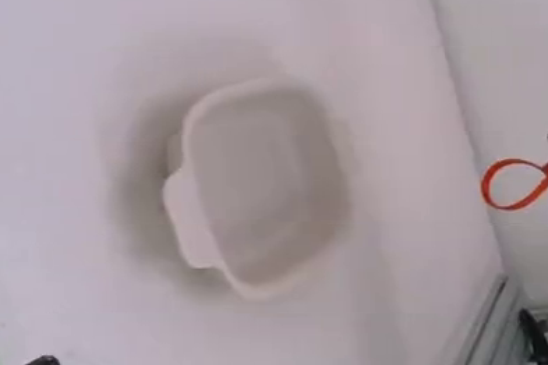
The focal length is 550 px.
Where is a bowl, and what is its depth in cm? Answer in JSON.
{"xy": [250, 187], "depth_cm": 43.1}
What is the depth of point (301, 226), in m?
0.47
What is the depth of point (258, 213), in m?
0.43
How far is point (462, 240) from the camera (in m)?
0.85
